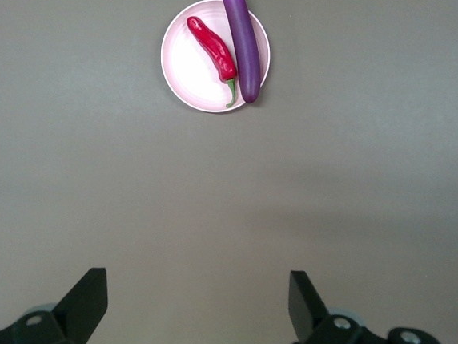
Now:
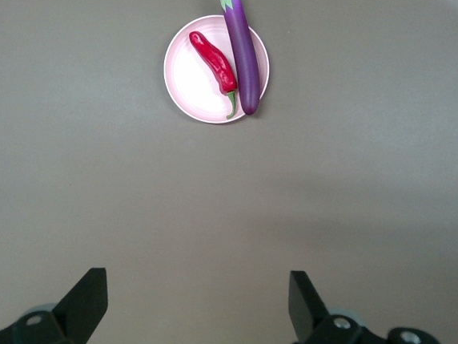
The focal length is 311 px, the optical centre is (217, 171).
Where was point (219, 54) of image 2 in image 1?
[218, 40]
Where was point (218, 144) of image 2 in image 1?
[217, 134]
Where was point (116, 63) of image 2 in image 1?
[112, 51]
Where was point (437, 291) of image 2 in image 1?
[442, 283]
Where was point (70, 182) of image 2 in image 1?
[66, 173]
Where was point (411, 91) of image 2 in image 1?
[417, 78]
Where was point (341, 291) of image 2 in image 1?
[344, 283]
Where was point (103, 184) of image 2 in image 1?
[100, 175]
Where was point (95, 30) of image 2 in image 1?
[90, 16]
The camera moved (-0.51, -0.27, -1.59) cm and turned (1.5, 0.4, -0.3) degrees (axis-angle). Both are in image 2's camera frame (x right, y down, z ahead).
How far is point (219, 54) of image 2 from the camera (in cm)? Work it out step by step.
Same point in image 1: (218, 40)
Lens distortion: small
Without the rotation = (218, 40) rotated by (-1.5, -0.4, 0.3) degrees = (216, 49)
Shift in y = 49 - 54 = -5 px, too small to triangulate
Estimated depth ≈ 56.5 cm
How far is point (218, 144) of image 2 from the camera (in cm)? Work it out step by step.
Same point in image 1: (217, 134)
Lens distortion: small
Without the rotation = (217, 134) rotated by (-1.5, -0.4, 0.3) degrees = (215, 142)
Shift in x = 215 - 218 = -3 px, too small to triangulate
Estimated depth ≈ 61.8 cm
